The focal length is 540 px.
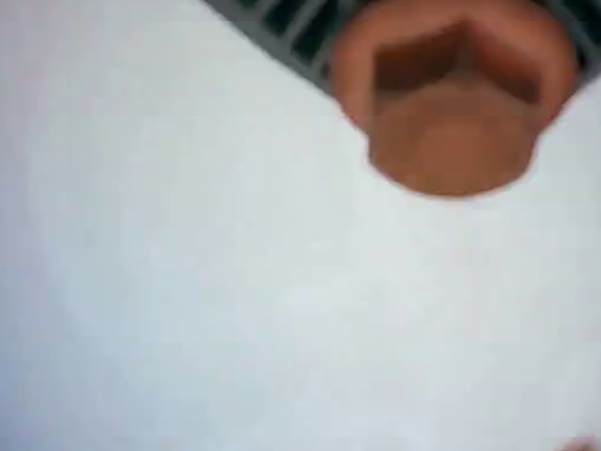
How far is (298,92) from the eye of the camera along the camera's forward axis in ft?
0.57

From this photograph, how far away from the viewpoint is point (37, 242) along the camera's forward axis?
0.653 feet

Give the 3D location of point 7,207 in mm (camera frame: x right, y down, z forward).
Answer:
(-105, -7, 193)

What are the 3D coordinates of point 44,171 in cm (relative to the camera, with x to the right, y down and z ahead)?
(-8.9, -1.9, 18.7)

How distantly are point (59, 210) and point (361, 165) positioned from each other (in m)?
0.11

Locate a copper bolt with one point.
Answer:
[453,105]

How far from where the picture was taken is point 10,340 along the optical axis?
0.22 m

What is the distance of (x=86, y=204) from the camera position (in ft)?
0.63

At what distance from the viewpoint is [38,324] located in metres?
0.21

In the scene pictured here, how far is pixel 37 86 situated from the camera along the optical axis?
0.17 metres

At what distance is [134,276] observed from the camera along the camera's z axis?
0.21m

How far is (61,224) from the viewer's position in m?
0.20
